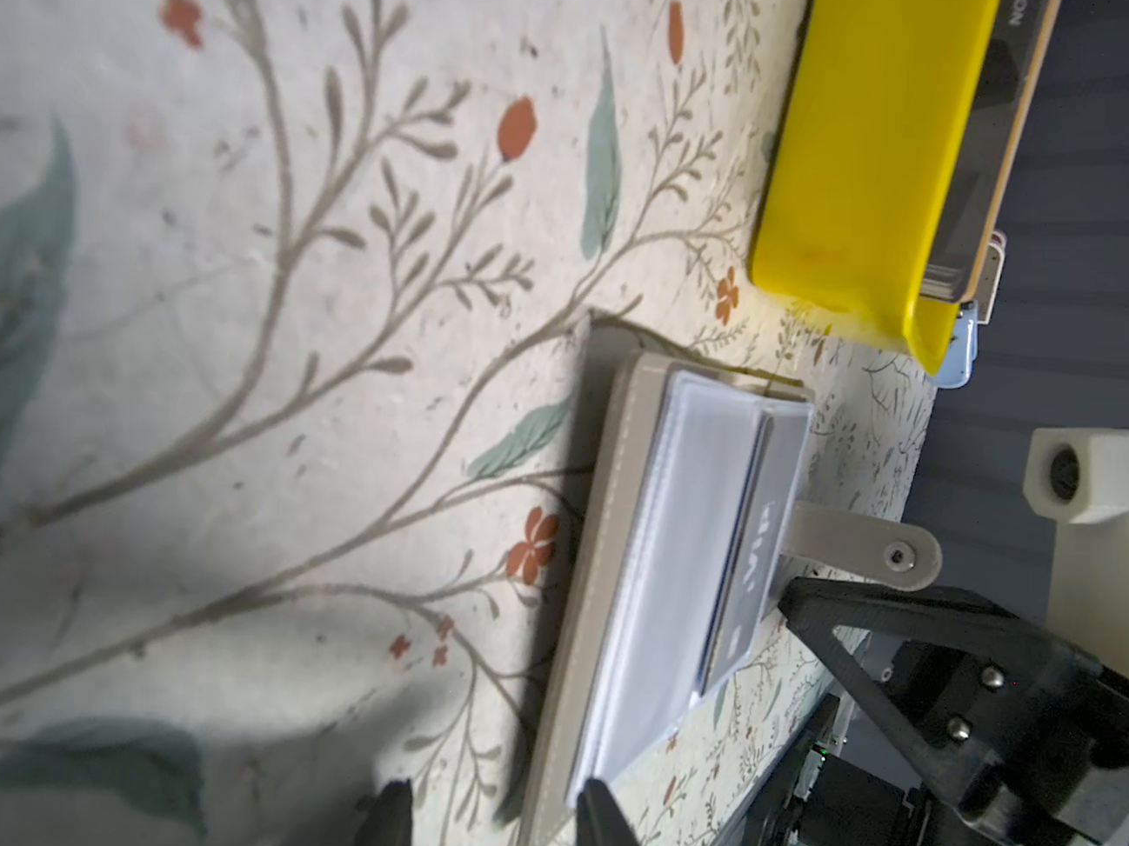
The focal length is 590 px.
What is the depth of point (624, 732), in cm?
14.1
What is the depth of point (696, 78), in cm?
11.9
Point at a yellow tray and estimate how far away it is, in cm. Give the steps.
Pixel: (900, 18)
Edge pixels: (780, 138), (954, 164)
Apparent span = √((954 − 780)² + (164 − 138)²) = 176 px
True span ≈ 4.0 cm
Distance from the camera = focal length × true span ÷ apparent span = 590 × 4.0 ÷ 176 = 13.4 cm
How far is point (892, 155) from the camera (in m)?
0.131
